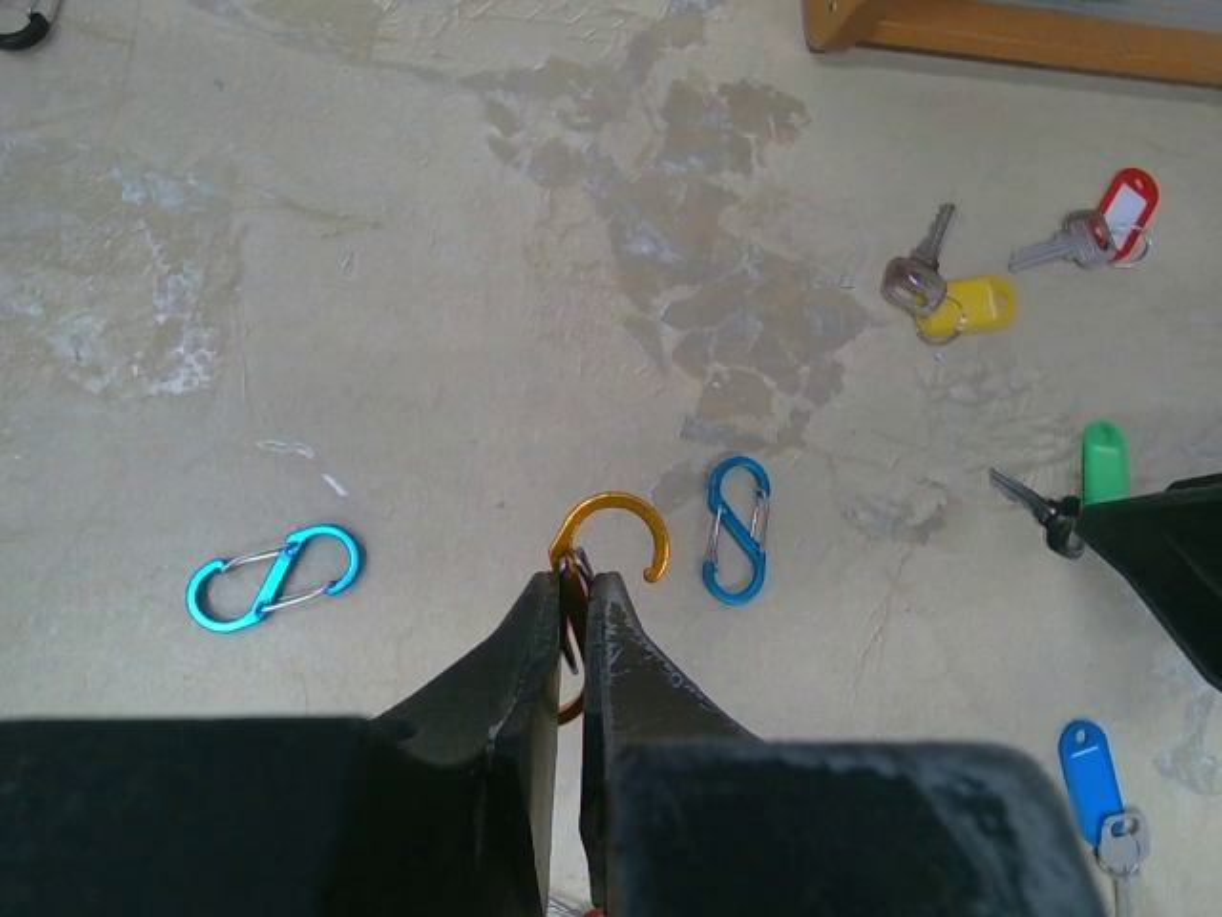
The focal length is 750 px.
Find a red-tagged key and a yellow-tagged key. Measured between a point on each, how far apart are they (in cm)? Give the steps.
Red-tagged key: pixel (1131, 201), depth ≈ 32.3 cm
Yellow-tagged key: pixel (982, 304), depth ≈ 29.9 cm
Gap across the image ≈ 9.3 cm
Depth gap = 32.3 − 29.9 = 2.4 cm
Total distance = √(gap across the image² + depth gap²) = √(9.3² + 2.4²) = 9.6 cm
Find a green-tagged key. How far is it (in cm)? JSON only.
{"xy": [1104, 453], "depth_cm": 30.5}
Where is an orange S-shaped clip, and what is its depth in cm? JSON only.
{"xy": [569, 564], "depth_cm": 14.3}
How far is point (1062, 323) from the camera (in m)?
0.31
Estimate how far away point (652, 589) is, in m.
0.26
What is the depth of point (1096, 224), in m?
0.32
